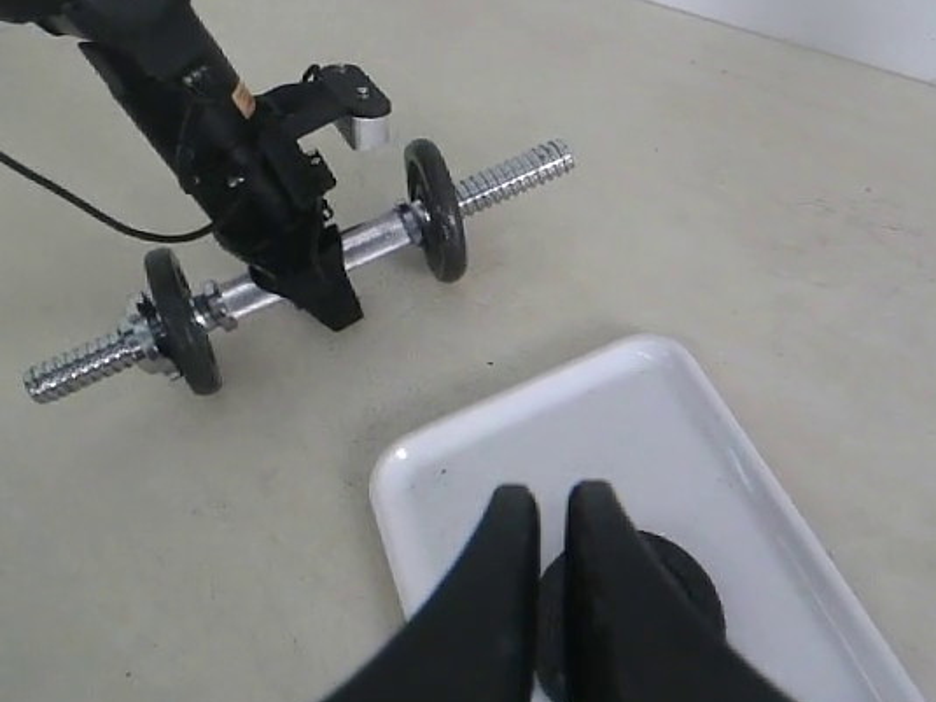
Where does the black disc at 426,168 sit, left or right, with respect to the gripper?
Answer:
left
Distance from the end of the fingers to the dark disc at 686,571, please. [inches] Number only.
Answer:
12.5
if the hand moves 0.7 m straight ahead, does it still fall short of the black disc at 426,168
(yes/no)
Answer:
No.
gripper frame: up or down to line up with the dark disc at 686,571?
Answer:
down
